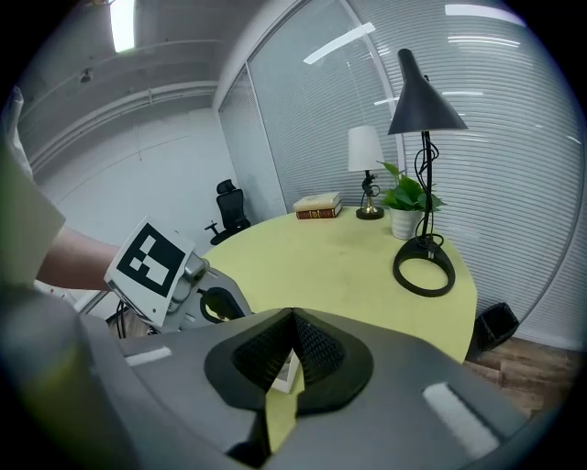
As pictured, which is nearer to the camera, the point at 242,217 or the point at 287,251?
the point at 287,251

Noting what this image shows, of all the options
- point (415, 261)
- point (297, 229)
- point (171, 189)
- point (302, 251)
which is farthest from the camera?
point (171, 189)

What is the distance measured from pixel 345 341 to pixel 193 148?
9.014 feet

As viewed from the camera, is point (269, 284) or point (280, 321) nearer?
point (280, 321)

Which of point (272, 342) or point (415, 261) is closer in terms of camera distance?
point (272, 342)

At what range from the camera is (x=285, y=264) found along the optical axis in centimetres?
41.2

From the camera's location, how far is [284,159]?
3.905 ft

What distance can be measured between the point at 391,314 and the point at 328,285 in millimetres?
139

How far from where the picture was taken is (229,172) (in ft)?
6.852

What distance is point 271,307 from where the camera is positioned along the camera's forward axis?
0.908 feet

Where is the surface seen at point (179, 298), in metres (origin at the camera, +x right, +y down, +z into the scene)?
(-0.122, 0.066, 0.115)

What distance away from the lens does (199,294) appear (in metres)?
0.150

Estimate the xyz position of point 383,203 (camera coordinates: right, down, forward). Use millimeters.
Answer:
(276, -103, 375)

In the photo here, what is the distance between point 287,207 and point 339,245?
44.66 inches

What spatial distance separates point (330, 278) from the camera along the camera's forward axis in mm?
315

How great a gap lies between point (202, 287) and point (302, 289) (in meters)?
0.212

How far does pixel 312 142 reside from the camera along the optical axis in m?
0.910

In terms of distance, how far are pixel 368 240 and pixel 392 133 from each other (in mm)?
320

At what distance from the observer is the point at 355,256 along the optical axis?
14.29 inches

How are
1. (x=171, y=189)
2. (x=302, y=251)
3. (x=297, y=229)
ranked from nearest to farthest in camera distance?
(x=302, y=251), (x=297, y=229), (x=171, y=189)

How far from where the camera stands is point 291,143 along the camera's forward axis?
1052 millimetres

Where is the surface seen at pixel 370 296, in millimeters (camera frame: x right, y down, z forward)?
(150, 116, 241)

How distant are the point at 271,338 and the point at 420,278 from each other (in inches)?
12.82
